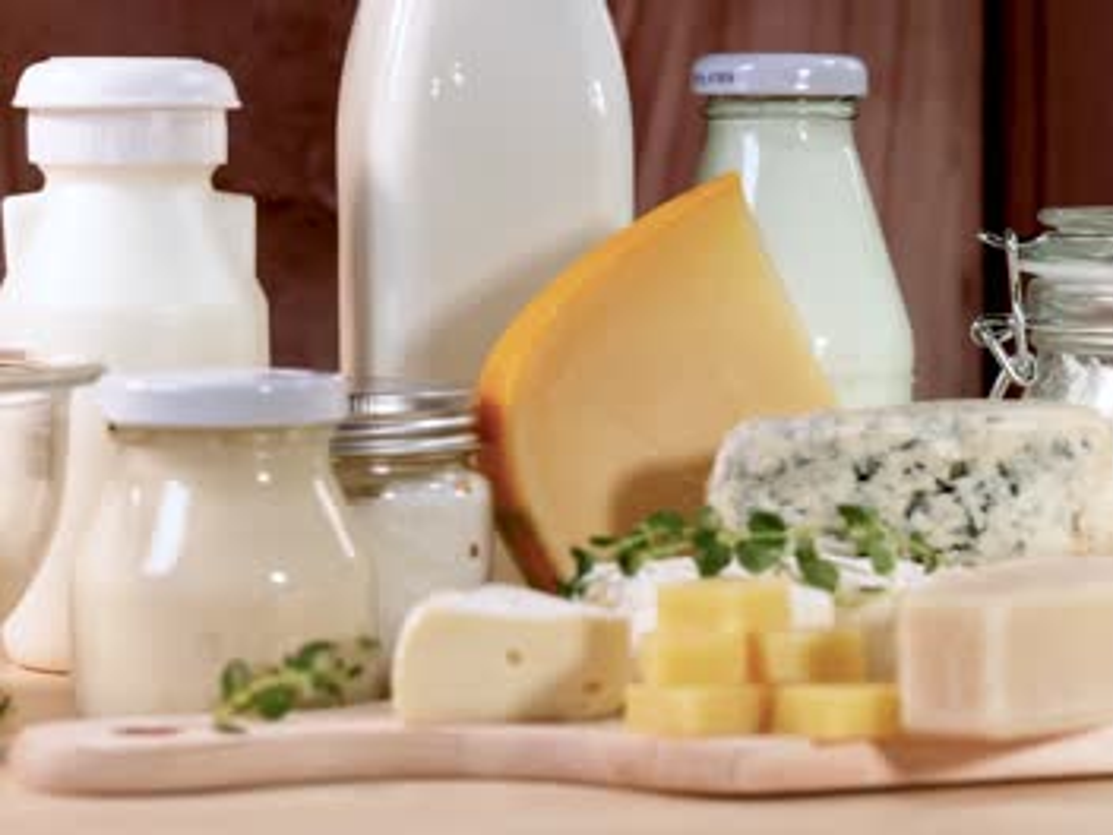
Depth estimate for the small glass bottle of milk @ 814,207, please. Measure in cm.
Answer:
The camera is 126.1 cm from the small glass bottle of milk @ 814,207.
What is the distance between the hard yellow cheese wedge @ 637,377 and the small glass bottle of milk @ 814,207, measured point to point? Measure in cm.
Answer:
Just about 10.7 cm.
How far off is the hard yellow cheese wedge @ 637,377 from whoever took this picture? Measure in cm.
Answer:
117.6 cm.
